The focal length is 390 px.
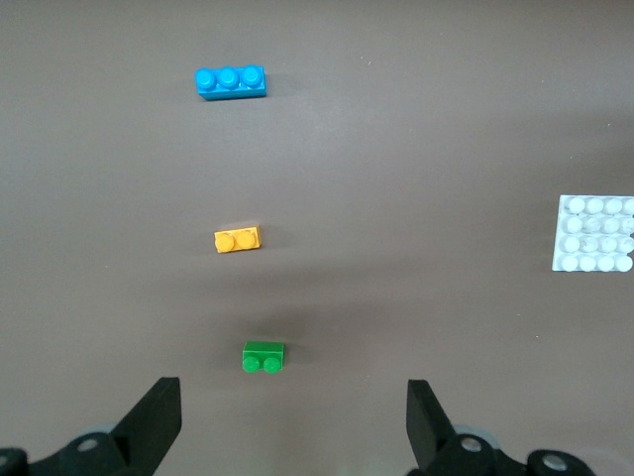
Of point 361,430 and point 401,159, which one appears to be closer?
point 401,159

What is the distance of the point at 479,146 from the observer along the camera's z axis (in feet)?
1.99

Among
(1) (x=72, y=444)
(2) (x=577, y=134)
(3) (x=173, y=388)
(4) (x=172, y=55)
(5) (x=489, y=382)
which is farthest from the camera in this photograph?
(5) (x=489, y=382)

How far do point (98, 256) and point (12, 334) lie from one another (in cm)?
19.2

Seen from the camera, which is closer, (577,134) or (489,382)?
(577,134)

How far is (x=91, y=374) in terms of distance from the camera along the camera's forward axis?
627 mm

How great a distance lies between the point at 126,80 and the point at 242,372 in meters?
0.49

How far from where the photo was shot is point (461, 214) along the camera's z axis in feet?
2.04

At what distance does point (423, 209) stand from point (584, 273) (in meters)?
0.31

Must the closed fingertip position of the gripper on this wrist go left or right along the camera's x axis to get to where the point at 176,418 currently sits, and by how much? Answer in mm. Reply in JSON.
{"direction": "left", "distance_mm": 93}

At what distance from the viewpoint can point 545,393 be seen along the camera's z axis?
0.68m

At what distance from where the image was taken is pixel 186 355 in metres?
0.63

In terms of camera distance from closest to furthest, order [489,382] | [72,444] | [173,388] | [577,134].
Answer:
1. [72,444]
2. [173,388]
3. [577,134]
4. [489,382]

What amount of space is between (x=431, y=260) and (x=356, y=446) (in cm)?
35.5

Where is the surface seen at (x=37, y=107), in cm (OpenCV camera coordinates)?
(-41.5, -19.8, 55.9)

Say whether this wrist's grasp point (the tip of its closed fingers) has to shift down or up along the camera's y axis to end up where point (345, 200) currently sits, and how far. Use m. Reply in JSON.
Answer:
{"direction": "up", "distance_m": 0.128}

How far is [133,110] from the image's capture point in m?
0.57

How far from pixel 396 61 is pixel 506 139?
21.3cm

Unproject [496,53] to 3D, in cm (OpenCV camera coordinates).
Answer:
(27.2, -29.1, 58.5)

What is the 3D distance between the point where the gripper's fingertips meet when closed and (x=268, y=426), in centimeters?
56.3

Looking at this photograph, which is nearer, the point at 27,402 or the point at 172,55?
the point at 172,55

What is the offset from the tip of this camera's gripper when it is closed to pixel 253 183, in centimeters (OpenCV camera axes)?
(-9.3, -15.3, 43.1)

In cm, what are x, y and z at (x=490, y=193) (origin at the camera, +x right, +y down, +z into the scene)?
(27.7, -7.8, 61.9)

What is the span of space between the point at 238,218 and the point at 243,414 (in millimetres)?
334

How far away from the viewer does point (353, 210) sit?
2.004ft

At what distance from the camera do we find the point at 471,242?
63.0cm

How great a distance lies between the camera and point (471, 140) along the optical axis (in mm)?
604
